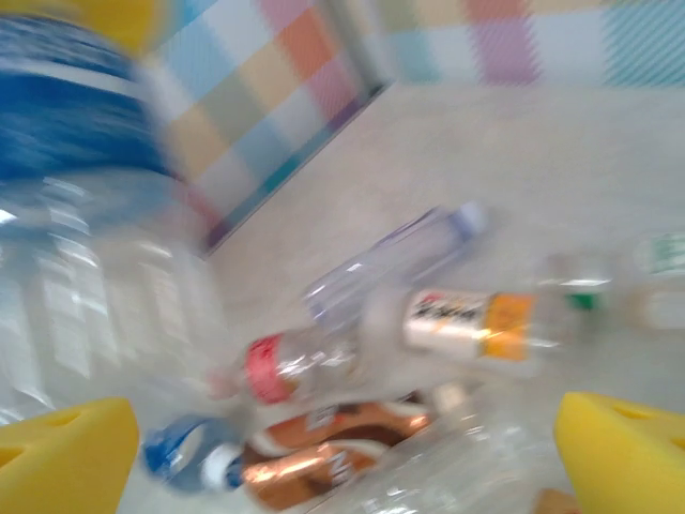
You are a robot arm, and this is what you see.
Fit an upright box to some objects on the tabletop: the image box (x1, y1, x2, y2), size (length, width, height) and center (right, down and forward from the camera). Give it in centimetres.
orange white labelled bottle: [359, 285, 579, 378]; [16.5, 5.6, 5.8]; [8.3, 5.8, 32.2] cm
orange white labelled bottle: [209, 328, 360, 405]; [16.5, 5.4, 6.3]; [-6.0, 10.8, 37.4] cm

